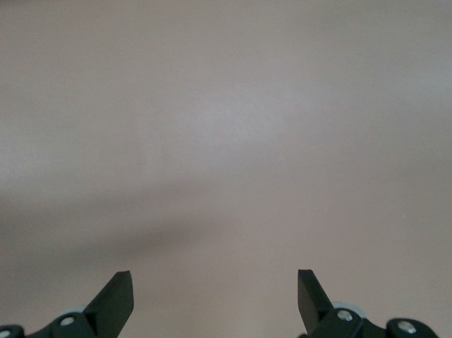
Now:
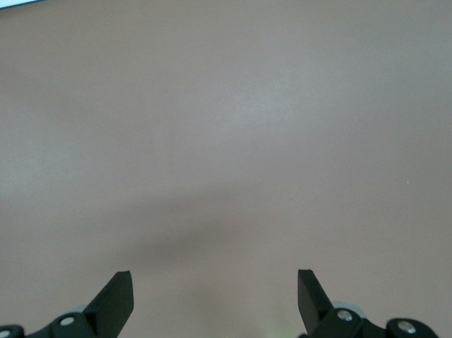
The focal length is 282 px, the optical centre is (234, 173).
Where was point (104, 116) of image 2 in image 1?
[86, 133]
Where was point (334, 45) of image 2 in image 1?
[339, 73]
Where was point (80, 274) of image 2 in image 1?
[48, 313]
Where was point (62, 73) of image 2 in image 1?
[38, 82]
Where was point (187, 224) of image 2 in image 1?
[176, 255]
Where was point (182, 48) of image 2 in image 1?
[180, 65]
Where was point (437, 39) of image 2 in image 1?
[436, 75]
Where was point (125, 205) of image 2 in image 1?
[107, 234]
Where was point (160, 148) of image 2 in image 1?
[150, 172]
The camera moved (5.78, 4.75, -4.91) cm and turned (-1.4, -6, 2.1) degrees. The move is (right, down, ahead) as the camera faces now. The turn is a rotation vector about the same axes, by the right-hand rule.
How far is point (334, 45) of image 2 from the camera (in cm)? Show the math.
In image 1: (339, 73)
Lens distortion: small
With the camera's turn undone = (339, 73) rotated by (1.4, 6, -2.1) degrees = (371, 56)
Shift in x = 371 - 334 = 37 px
Pixels from centre = 371 - 234 = 137 px
Depth = (focal length * move right - pixels from centre * move ahead) / shift = (282 * 5.78 - 137 * (-4.91)) / 37 = (1629.96 - (-672.67)) / 37 = 2302.63 / 37 = 62.2 cm
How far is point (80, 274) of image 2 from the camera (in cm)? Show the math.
In image 1: (48, 313)
Lens distortion: small
With the camera's turn undone = (48, 313) rotated by (1.4, 6, -2.1) degrees = (94, 302)
Shift in y = 302 - 274 = 28 px
Pixels from centre = 302 - 173 = 129 px
Depth = (focal length * move down - pixels from centre * move ahead) / shift = (282 * 4.75 - 129 * (-4.91)) / 28 = (1339.5 - (-633.39)) / 28 = 1972.89 / 28 = 70.5 cm
